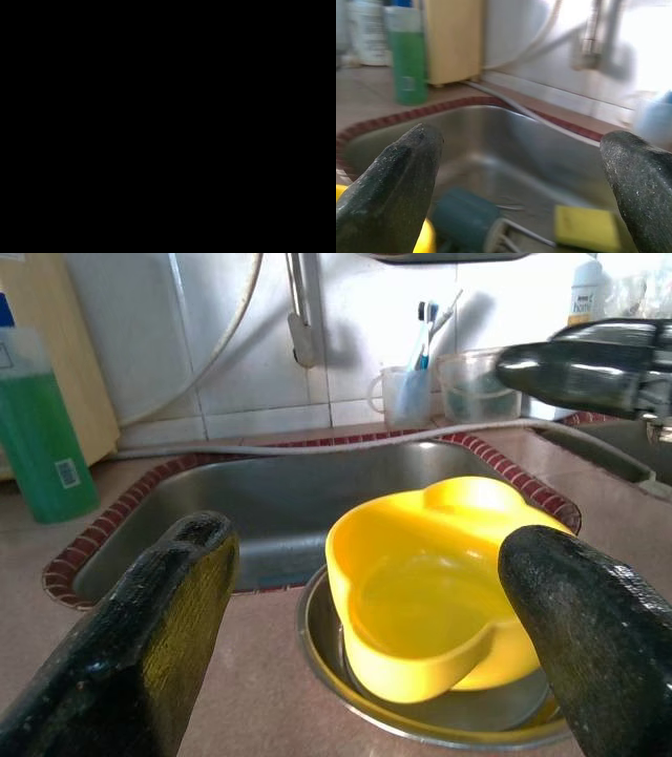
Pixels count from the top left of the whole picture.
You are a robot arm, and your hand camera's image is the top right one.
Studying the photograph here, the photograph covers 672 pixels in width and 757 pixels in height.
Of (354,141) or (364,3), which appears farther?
(364,3)

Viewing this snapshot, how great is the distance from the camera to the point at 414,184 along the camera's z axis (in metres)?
0.071

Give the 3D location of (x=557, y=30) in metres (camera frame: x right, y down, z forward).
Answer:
(0.108, -0.196, 0.493)

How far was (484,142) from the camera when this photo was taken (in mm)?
553

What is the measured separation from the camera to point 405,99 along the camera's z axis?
46.4 centimetres

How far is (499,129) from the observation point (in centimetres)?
53.6

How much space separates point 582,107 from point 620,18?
0.571 ft

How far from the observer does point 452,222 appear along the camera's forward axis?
35.4cm

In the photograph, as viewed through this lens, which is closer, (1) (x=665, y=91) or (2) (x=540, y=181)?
(1) (x=665, y=91)

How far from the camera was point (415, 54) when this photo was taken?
1.442 ft

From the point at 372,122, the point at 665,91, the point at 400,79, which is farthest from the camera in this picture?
the point at 400,79

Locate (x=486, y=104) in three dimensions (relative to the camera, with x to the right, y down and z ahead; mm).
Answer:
(-40, -48, 542)

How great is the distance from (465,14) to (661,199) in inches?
21.96

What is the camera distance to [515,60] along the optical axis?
58.1 cm

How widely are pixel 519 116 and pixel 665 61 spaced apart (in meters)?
0.269

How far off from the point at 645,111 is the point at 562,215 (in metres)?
0.215

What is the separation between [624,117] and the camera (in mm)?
451
